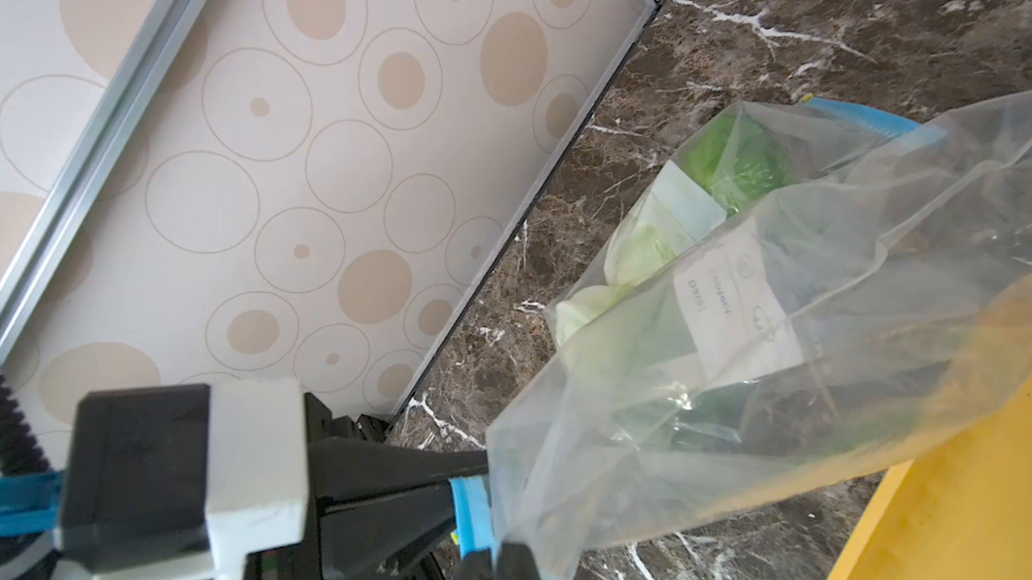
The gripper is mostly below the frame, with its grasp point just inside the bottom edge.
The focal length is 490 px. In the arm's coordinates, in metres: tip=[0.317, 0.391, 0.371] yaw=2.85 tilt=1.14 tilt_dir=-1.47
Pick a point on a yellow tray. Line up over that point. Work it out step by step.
Yellow tray: pixel (1022, 539)
Where the gripper would land: (499, 573)
Error right in the picture ≈ 0.103 m
Error up in the picture ≈ 0.028 m
Picture right, in the arm's axes = (cos(yaw), sin(yaw)) = (cos(2.85), sin(2.85)) = (-0.958, 0.287)
Picture up, in the arm's axes = (-sin(yaw), cos(yaw)) = (-0.287, -0.958)
Move = error right * picture right + error up * picture up = 0.103 * (-0.958, 0.287) + 0.028 * (-0.287, -0.958) = (-0.107, 0.003) m
Target = tip + move = (0.317, 0.391) + (-0.107, 0.003) = (0.210, 0.394) m
Length of the move = sqrt((-0.107)^2 + 0.003^2) = 0.107 m
Already lined up (within 0.02 m)? 0.107 >= 0.02, so no
